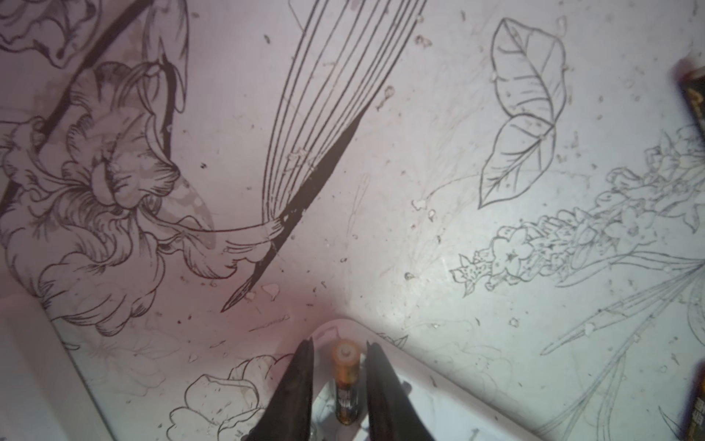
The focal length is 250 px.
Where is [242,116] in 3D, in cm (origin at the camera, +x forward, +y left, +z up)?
(9.6, 3.7, 3.6)

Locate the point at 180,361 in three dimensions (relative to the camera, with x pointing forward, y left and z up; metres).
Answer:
(0.113, 0.072, -0.062)

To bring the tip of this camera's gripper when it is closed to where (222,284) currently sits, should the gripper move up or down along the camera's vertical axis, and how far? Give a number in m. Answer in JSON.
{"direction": "up", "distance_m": 0.023}

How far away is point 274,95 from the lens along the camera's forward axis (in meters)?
0.095

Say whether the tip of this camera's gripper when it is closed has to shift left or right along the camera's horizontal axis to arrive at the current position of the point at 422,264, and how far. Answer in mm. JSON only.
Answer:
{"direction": "right", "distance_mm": 37}

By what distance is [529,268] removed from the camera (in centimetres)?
11.0

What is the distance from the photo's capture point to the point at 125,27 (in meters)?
0.089

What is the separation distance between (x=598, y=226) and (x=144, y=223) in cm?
19.3

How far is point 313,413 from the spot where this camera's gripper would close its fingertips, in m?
0.031

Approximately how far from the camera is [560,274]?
111 mm

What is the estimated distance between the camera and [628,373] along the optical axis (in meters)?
0.121

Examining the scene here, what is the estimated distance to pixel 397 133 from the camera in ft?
0.322

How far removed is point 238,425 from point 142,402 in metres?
0.046

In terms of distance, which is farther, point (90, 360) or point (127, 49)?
point (90, 360)

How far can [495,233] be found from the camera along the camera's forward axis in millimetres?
107

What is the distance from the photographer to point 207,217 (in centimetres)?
10.2

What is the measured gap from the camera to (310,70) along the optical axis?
3.68 inches

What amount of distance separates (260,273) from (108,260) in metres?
0.063

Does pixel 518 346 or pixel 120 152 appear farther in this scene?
pixel 518 346

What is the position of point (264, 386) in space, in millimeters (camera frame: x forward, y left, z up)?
(117, 35, -75)

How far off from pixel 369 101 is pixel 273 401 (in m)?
0.097

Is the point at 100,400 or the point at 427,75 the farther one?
the point at 100,400

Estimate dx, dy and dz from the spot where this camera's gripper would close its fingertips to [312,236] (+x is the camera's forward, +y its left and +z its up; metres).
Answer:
(0.011, 0.010, 0.043)

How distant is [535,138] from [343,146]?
3.08 inches

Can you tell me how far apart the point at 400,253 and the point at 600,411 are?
131mm
